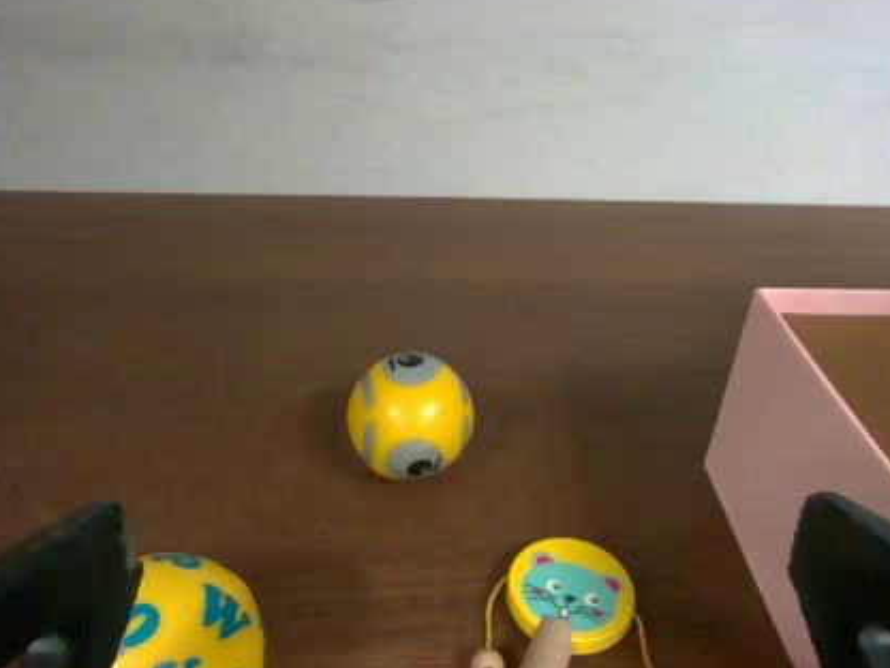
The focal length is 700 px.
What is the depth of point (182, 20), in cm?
54.0
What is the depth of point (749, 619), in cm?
27.6
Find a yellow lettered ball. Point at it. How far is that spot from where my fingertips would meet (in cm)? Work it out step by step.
Where the fingertips would meet: pixel (464, 535), depth ≈ 9.5 cm
Yellow lettered ball: pixel (409, 414), depth ≈ 30.5 cm
Ahead = object depth − fingertip depth = 30.5 − 9.5 = 21.0 cm
Right of the fingertips ≈ -2.6 cm
Down from the fingertips ≈ 2.1 cm
Straight-line distance = √(ahead² + right² + down²) = √(21.0² + (-2.6)² + 2.1²) = 21.3 cm
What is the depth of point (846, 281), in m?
0.525
